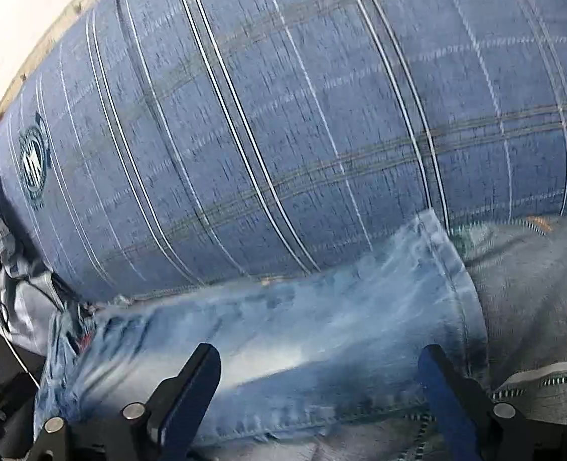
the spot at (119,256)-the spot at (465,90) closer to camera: spot at (465,90)
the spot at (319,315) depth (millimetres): 256
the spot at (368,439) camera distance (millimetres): 156
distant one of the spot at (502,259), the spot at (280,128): spot at (280,128)
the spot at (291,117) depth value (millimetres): 270
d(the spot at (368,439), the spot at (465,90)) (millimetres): 278
